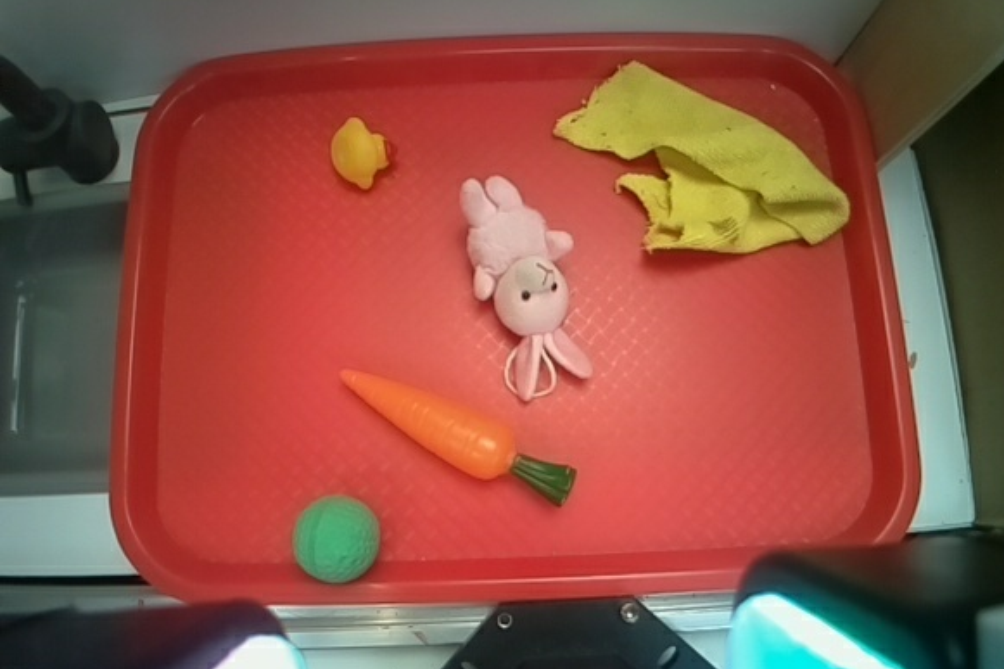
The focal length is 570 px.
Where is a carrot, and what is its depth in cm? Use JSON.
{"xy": [448, 427], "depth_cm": 26.7}
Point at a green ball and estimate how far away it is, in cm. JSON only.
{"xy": [337, 538], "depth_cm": 25.7}
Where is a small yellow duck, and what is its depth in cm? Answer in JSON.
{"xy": [358, 152], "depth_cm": 28.7}
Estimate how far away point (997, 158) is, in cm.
25.6
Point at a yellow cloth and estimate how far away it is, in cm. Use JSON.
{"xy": [724, 168], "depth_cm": 29.0}
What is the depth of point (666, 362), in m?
0.297
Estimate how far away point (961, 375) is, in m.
0.299
